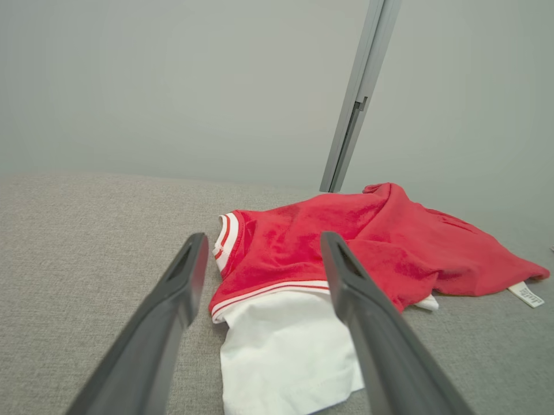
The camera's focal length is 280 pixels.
which is deeper pixel 137,201 or pixel 280,267
Answer:
Pixel 137,201.
how far is it pixel 89,88 to pixel 139,182
Use mm.
Answer:
Around 354 mm.
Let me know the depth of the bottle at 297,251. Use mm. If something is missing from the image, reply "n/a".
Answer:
n/a
Find the garment. Give the pixel, then the depth in mm. If something is missing from the image, reply "n/a".
Answer:
409,253, 279 mm
